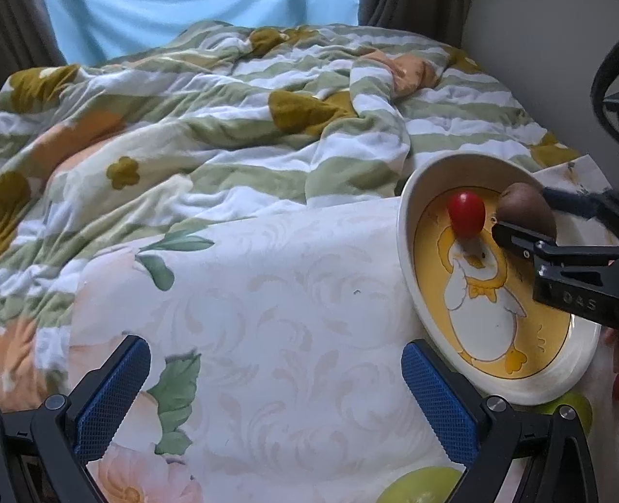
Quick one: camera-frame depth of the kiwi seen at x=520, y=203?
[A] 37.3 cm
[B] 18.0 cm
[B] 18.0 cm
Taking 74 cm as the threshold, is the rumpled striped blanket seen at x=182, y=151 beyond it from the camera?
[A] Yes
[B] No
[B] No
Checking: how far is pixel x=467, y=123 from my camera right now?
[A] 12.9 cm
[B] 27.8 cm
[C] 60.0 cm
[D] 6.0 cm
[C] 60.0 cm
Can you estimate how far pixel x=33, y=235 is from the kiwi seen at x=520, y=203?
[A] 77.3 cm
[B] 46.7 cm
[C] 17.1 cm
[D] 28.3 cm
[A] 77.3 cm
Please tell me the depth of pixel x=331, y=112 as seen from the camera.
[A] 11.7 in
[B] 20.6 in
[B] 20.6 in
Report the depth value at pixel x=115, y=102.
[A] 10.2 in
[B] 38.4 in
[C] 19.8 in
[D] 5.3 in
[C] 19.8 in
